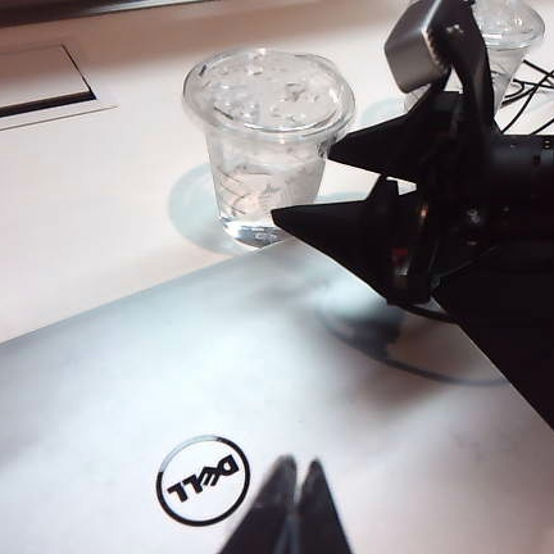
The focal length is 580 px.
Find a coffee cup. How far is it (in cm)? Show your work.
Position in the image: (267, 145)
Endpoints: (209, 160), (355, 115)
Size in pixels = sqrt((355 - 209)**2 + (160 - 115)**2) = 153 px
Physical size ~ 8.8 cm
Distance = focal length * physical size / size in pixels = 580 * 8.8 / 153 = 33.4 cm
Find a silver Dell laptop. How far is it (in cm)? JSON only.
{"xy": [130, 426], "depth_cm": 27.2}
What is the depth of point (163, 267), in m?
0.36
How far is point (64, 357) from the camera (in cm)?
29.1
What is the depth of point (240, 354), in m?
0.31
